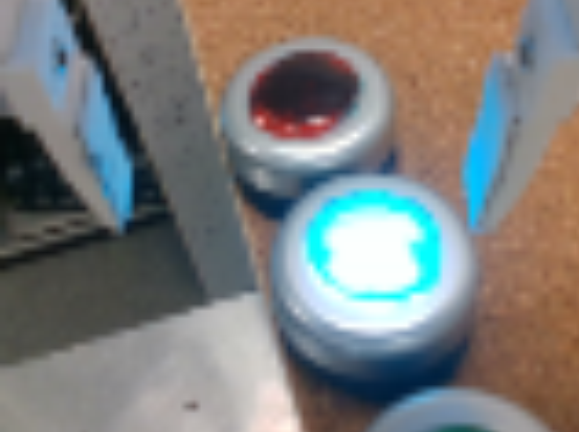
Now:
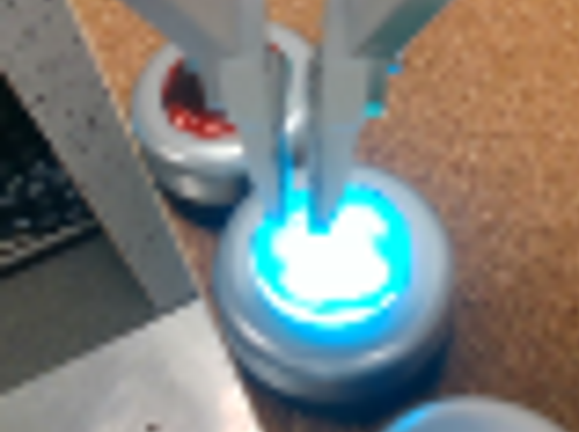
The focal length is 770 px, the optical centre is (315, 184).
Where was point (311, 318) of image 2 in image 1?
[347, 302]
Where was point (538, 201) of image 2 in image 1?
[567, 238]
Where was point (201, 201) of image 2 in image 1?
[270, 193]
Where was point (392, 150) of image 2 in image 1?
[443, 173]
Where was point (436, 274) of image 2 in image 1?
[460, 282]
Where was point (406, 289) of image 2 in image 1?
[432, 290]
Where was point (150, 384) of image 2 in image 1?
[196, 363]
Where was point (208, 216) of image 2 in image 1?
[272, 207]
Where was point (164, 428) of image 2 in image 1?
[202, 407]
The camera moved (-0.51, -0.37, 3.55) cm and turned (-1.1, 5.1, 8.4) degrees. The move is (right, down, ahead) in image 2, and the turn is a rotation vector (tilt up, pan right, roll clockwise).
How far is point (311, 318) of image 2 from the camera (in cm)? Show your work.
Same point in image 1: (347, 302)
Lens distortion: small
Without the rotation = (347, 302) rotated by (1.1, -5.1, -8.4) degrees = (294, 286)
Disparity in y = 286 - 318 = -32 px
Pixels from centre = 286 - 184 = 102 px
Depth = (focal length × move down - pixels from centre × move ahead) / disparity = (770 × (-0.37) - 102 × 3.55) / (-32) = (-284.9 - 362.1) / (-32) = -647 / (-32) = 20.2 cm
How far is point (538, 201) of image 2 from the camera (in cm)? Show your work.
Same point in image 1: (567, 238)
Lens distortion: small
Without the rotation = (567, 238) rotated by (1.1, -5.1, -8.4) degrees = (497, 191)
Disparity in x = 497 - 538 = -41 px
Pixels from centre = 497 - 315 = 182 px
Depth = (focal length × move right - pixels from centre × move ahead) / disparity = (770 × (-0.51) - 182 × 3.55) / (-41) = (-392.7 - 646.1) / (-41) = -1038.8 / (-41) = 25.3 cm
